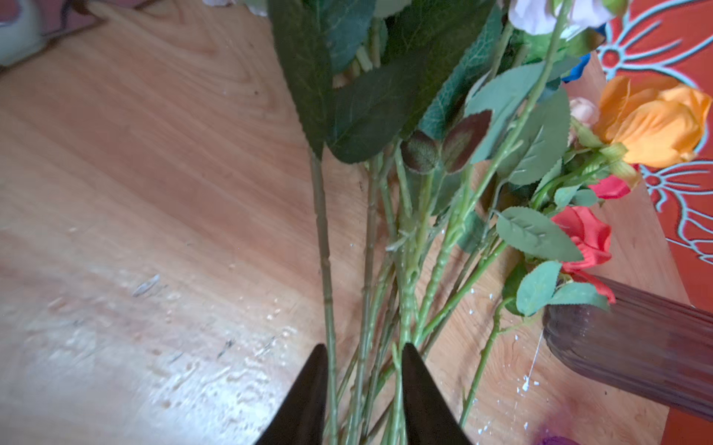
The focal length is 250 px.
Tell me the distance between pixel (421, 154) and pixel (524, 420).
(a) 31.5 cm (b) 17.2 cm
(a) 31.5 cm
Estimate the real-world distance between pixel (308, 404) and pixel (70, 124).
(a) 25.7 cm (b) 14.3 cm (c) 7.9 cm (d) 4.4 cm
(b) 14.3 cm
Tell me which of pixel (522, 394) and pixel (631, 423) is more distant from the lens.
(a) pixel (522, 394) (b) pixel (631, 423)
(b) pixel (631, 423)
